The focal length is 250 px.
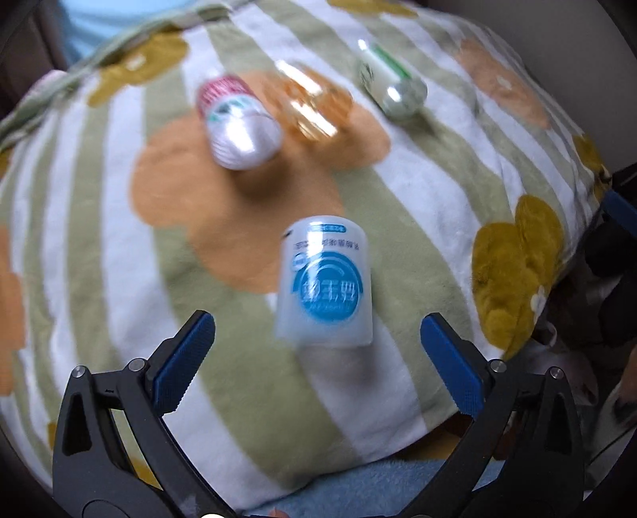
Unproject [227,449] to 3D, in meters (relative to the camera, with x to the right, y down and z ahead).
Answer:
(-0.067, 0.147, 0.125)

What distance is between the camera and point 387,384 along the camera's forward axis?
156mm

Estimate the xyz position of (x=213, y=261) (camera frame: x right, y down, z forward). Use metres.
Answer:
(-0.082, 0.010, 0.178)

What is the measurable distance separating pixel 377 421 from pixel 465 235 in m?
0.179

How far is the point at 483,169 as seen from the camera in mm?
235

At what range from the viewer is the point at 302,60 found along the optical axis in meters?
0.299

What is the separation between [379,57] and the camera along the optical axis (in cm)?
22.6

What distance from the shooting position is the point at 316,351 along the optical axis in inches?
6.32

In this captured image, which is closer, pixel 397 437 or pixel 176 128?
pixel 397 437

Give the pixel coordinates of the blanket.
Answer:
(99,223)

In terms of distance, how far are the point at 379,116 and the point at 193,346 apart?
285 millimetres

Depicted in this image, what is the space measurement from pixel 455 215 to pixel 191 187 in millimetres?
250

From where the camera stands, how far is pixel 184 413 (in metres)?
0.131

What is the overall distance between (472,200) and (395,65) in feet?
0.582

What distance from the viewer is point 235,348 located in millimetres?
156

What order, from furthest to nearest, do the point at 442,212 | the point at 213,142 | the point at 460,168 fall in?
1. the point at 460,168
2. the point at 442,212
3. the point at 213,142

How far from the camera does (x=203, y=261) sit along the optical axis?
0.584 feet

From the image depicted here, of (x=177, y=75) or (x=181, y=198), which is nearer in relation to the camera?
(x=181, y=198)
